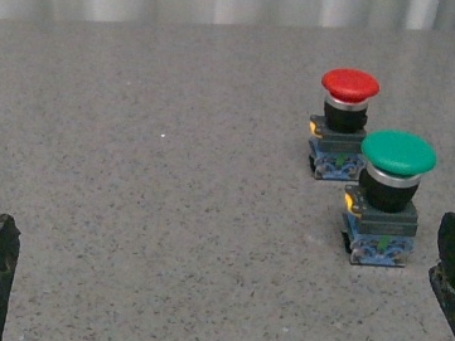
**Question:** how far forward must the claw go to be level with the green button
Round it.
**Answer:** Around 0.14 m.

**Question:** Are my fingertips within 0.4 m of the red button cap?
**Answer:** Yes.

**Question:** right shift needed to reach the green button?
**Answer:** Yes.

